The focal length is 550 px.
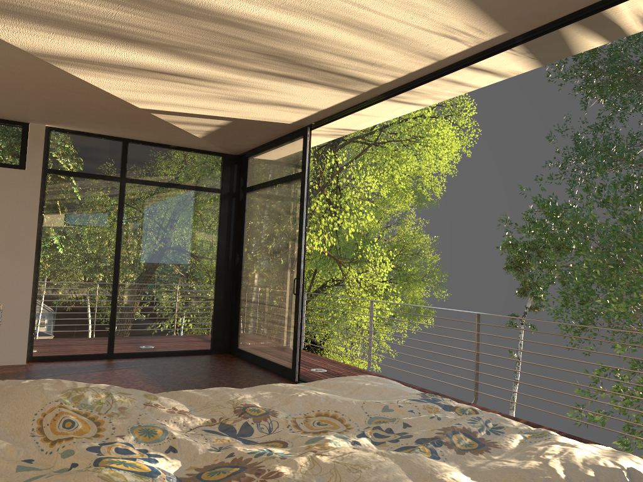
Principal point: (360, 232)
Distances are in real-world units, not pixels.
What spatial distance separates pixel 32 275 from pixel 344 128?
3.55 metres

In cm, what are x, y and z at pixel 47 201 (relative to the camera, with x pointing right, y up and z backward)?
(-332, 33, -589)

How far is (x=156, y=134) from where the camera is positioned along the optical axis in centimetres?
570

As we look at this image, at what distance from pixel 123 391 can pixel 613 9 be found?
9.62 ft

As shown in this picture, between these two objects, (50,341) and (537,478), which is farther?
(50,341)

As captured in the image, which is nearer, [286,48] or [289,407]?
[289,407]

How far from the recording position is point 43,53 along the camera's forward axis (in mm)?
2818

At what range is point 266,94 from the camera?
4.07m

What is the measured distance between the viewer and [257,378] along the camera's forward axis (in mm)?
5438

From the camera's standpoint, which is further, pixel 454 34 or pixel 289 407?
pixel 454 34

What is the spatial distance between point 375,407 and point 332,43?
1997mm

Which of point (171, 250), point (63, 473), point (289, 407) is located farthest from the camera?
point (171, 250)

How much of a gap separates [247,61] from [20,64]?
1242mm

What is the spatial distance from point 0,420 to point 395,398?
1.33 metres

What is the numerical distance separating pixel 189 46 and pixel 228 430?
80.7 inches

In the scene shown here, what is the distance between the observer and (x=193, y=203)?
672 centimetres

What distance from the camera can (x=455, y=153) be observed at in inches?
546

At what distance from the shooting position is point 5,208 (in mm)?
5591

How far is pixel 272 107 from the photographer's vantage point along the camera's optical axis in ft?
14.8

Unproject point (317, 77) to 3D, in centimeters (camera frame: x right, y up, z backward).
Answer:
(-29, 104, -373)

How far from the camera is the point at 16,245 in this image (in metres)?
5.63

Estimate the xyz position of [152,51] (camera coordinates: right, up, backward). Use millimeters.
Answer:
(-1098, 959, -2930)

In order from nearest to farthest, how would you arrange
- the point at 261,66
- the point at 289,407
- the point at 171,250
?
the point at 289,407
the point at 261,66
the point at 171,250
